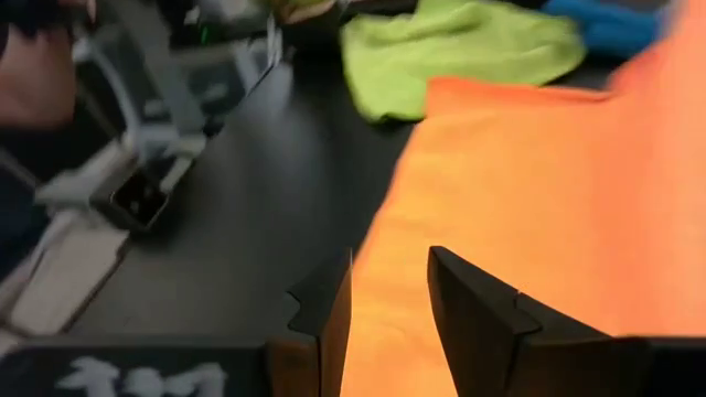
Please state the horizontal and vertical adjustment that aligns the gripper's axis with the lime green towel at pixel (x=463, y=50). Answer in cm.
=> Move the gripper 11.2 cm to the right and 7.4 cm up.
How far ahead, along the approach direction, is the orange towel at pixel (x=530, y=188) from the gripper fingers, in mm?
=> 145 mm or so.
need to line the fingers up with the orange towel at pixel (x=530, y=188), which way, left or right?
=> Should be right.
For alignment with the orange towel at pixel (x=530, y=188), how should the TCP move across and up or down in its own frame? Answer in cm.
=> To line the gripper up with the orange towel at pixel (x=530, y=188) in its own frame, it should move 11.3 cm to the right and 2.4 cm down.
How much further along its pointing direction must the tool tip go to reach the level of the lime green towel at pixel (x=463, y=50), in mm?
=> About 340 mm along the axis.
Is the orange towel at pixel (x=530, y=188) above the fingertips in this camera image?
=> Yes.
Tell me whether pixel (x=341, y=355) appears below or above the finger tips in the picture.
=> Pixel (x=341, y=355) appears below the finger tips in the picture.
